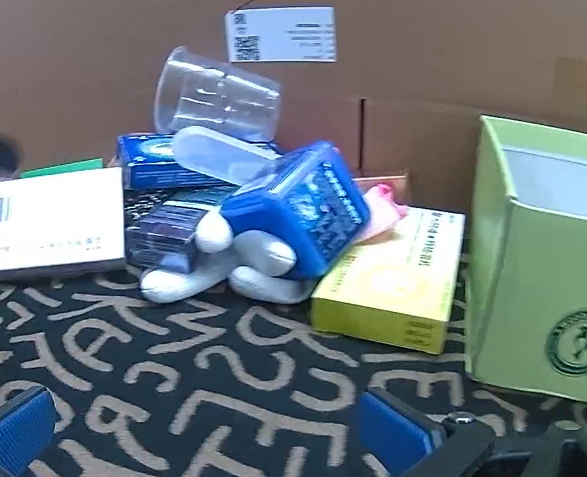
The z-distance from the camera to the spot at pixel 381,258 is 27.2 centimetres.
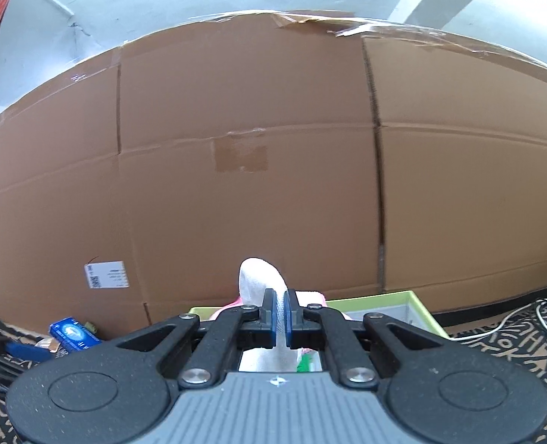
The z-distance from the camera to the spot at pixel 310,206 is 33.6 centimetres.
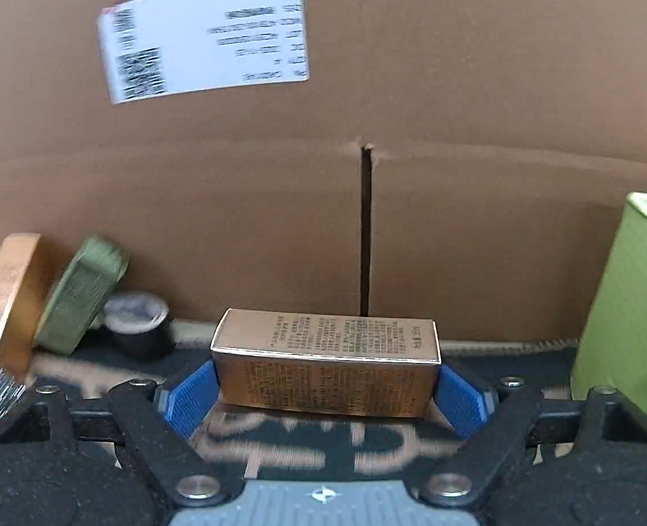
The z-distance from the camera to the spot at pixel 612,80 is 12.3 centimetres.
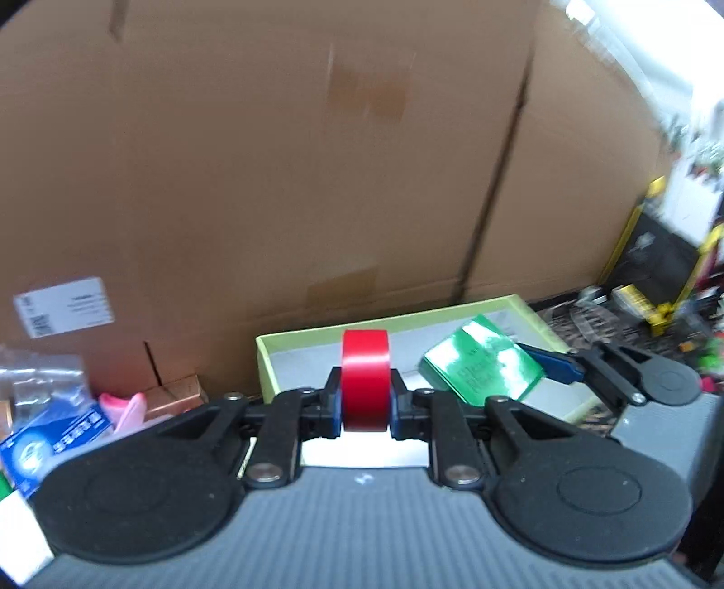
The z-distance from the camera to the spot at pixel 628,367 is 15.9 centimetres.
